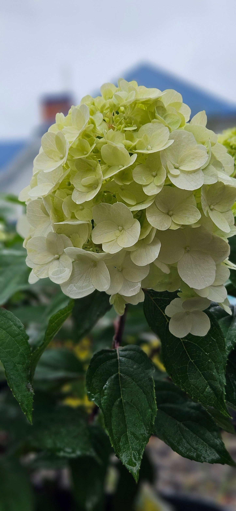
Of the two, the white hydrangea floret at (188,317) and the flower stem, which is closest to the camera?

The white hydrangea floret

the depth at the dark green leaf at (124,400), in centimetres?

Around 36.6 centimetres

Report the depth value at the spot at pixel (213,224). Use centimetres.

Around 35.6 centimetres

